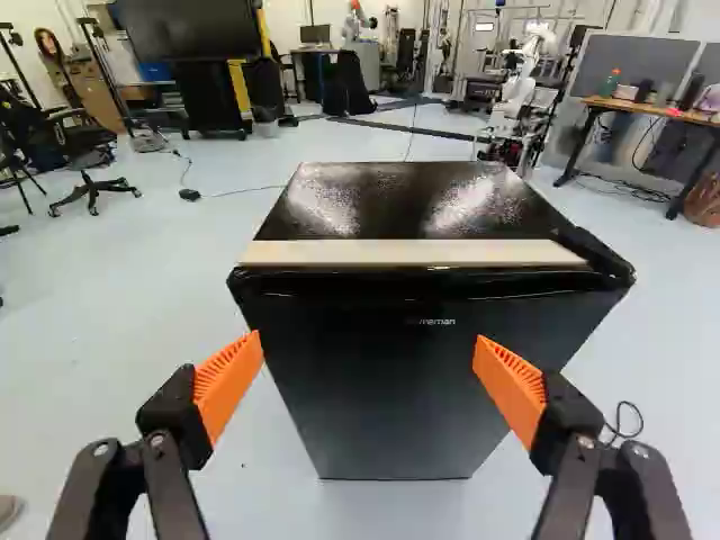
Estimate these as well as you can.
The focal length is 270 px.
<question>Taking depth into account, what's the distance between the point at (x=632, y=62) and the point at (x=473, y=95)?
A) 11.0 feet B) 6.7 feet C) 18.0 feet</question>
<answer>A</answer>
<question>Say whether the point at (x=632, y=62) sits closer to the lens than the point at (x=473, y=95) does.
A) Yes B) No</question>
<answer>A</answer>
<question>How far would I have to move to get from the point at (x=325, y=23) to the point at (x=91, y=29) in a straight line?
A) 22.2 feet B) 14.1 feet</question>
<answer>B</answer>
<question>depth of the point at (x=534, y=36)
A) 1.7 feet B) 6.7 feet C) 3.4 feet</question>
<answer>B</answer>
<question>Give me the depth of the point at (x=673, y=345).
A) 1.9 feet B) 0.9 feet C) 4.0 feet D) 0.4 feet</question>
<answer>C</answer>
